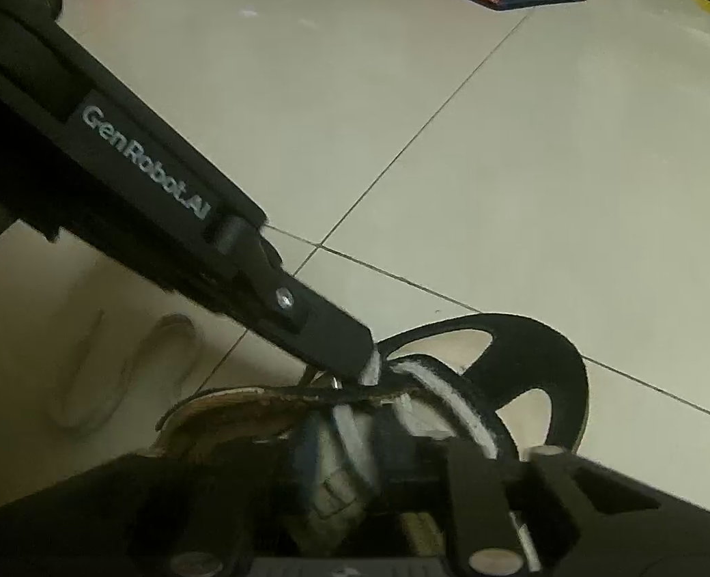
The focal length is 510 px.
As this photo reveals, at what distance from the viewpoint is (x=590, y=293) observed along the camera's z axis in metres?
0.271

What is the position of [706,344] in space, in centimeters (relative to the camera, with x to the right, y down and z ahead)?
(20.4, 3.2, 24.2)

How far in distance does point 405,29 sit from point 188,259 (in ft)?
1.655

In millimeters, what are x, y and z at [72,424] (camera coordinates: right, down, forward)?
(-151, 72, 234)

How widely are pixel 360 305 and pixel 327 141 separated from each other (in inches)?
6.28

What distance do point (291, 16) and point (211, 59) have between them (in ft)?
0.441

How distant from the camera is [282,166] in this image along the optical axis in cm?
35.8

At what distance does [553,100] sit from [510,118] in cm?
6.0

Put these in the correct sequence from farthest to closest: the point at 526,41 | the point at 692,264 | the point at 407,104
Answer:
the point at 526,41 → the point at 407,104 → the point at 692,264

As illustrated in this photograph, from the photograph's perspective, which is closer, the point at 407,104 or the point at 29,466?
the point at 29,466

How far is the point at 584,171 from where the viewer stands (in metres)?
0.340

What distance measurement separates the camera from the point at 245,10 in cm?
59.4

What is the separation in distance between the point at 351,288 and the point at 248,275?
0.553ft

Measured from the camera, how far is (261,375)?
250 mm

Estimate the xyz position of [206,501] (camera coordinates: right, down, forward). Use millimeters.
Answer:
(-23, 33, 72)

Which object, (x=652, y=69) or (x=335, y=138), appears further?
(x=652, y=69)

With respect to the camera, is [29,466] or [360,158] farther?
[360,158]

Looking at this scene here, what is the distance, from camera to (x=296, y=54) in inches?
18.96

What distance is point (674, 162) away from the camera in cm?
34.7

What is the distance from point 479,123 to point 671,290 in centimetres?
19.8

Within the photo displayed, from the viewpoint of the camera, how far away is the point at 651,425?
8.54 inches

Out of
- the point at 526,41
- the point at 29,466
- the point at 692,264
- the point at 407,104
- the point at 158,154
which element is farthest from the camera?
the point at 526,41

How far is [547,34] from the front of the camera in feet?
1.641
